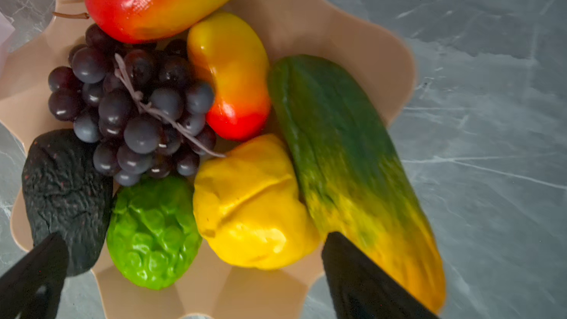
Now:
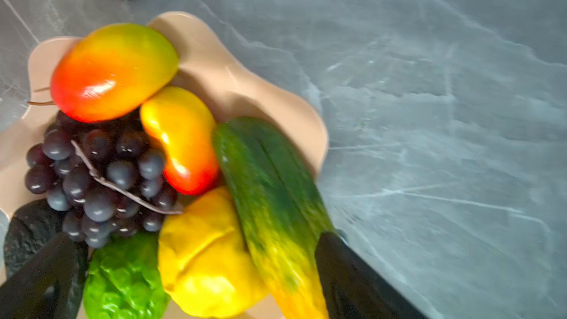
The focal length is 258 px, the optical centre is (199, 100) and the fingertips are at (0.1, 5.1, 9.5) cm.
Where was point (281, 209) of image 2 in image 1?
[361, 158]
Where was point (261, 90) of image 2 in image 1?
[335, 24]
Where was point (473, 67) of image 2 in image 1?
[566, 29]
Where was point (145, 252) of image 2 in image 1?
[178, 196]
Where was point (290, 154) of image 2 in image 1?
[364, 100]
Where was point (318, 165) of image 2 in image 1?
[392, 117]
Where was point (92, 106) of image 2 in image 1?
[139, 17]
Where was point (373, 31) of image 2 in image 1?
out of view
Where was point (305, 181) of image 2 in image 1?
[381, 132]
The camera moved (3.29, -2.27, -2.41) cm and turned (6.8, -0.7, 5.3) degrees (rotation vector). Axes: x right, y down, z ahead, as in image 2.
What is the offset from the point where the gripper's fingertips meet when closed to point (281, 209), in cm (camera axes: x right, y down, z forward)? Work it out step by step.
Match in image 1: (361, 158)
Lens distortion: small
Without the rotation = (361, 158) rotated by (-6.8, 0.7, -5.3) degrees = (377, 176)
Disparity in x = 377 - 281 = 96 px
Pixels from centre = 377 - 199 = 178 px
Depth = (focal length · move right - pixels from centre · move ahead) / disparity = (258 · 3.29 - 178 · (-2.41)) / 96 = (848.82 - (-428.98)) / 96 = 1277.8 / 96 = 13.3 cm
Right of the camera ≈ 4.3 cm
Down from the camera ≈ 5.3 cm
Offset = (right, down, depth) - fingertips = (4.3, 5.3, 13.3) - (0.1, 5.1, 9.5) = (4.2, 0.2, 3.8) cm
Between the fingers? no
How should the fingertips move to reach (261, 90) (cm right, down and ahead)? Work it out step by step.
Match in image 1: (335, 24)
Lens distortion: small
Without the rotation = (335, 24) rotated by (-6.8, 0.7, -5.3) degrees = (329, 44)
Disparity in x = 329 - 261 = 68 px
Pixels from centre = 329 - 199 = 130 px
Depth = (focal length · move right - pixels from centre · move ahead) / disparity = (258 · 3.29 - 130 · (-2.41)) / 68 = (848.82 - (-313.3)) / 68 = 1162.12 / 68 = 17.1 cm
Right of the camera = (x - centre x) · depth / focal length = (261 - 199) · 17.1 / 258 = 4.1 cm
Down from the camera = (y - centre y) · depth / focal length = (90 - 100) · 17.1 / 258 = -0.7 cm
Offset = (right, down, depth) - fingertips = (4.1, -0.7, 17.1) - (0.1, 5.1, 9.5) = (4.0, -5.8, 7.6) cm
Between the fingers? no
